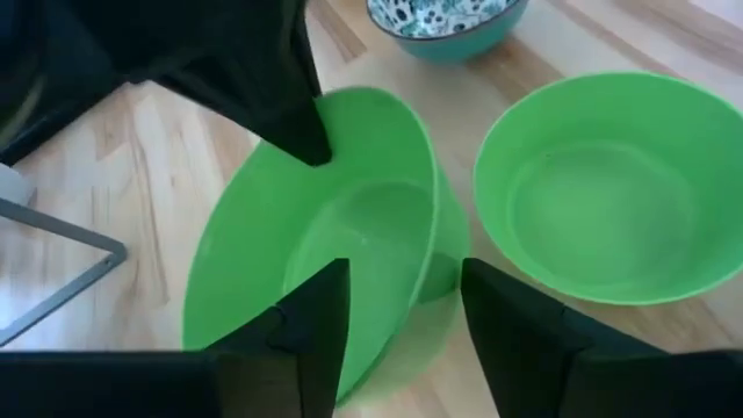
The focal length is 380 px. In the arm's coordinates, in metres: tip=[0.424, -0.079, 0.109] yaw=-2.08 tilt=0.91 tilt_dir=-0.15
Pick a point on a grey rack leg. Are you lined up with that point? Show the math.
Grey rack leg: pixel (42, 221)
Where the gripper would land, going straight down: (481, 339)
Offset right in the image ≈ -0.291 m
Offset up in the image ≈ 0.087 m
Image right, in the arm's axes = (cos(yaw), sin(yaw)) = (cos(-2.08), sin(-2.08)) = (-0.487, -0.873)
Image up, in the arm's axes = (-sin(yaw), cos(yaw)) = (0.873, -0.487)
Move = offset right × image right + offset up × image up = -0.291 × (-0.487, -0.873) + 0.087 × (0.873, -0.487) = (0.218, 0.212) m
New position = tip + move = (0.424, -0.079) + (0.218, 0.212) = (0.642, 0.133) m
Length of the move = √(0.218² + 0.212²) = 0.304 m
Lined up (within 0.02 m)? 0.304 ≥ 0.02, so no
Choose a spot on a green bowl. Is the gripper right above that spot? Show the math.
Green bowl: pixel (610, 167)
Where the gripper would land, going straight down: (481, 339)
Offset right in the image ≈ 0.085 m
Offset up in the image ≈ 0.088 m
Image right, in the arm's axes = (cos(yaw), sin(yaw)) = (cos(-2.08), sin(-2.08)) = (-0.487, -0.873)
Image up, in the arm's axes = (-sin(yaw), cos(yaw)) = (0.873, -0.487)
Move = offset right × image right + offset up × image up = 0.085 × (-0.487, -0.873) + 0.088 × (0.873, -0.487) = (0.035, -0.117) m
New position = tip + move = (0.424, -0.079) + (0.035, -0.117) = (0.459, -0.196) m
Length of the move = √(0.035² + (-0.117)²) = 0.122 m
Lined up (within 0.02 m)? 0.122 ≥ 0.02, so no
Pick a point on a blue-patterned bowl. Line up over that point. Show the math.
Blue-patterned bowl: pixel (442, 38)
Where the gripper would land, going straight down: (481, 339)
Offset right in the image ≈ 0.010 m, after correcting for the viewing angle (in raw pixels, the point is left of the landing spot)
Offset up in the image ≈ 0.167 m
Image right, in the arm's axes = (cos(yaw), sin(yaw)) = (cos(-2.08), sin(-2.08)) = (-0.487, -0.873)
Image up, in the arm's axes = (-sin(yaw), cos(yaw)) = (0.873, -0.487)
Move = offset right × image right + offset up × image up = 0.010 × (-0.487, -0.873) + 0.167 × (0.873, -0.487) = (0.141, -0.090) m
New position = tip + move = (0.424, -0.079) + (0.141, -0.090) = (0.565, -0.169) m
Length of the move = √(0.141² + (-0.090)²) = 0.167 m
Lined up before the move (within 0.02 m)? 0.167 ≥ 0.02, so no
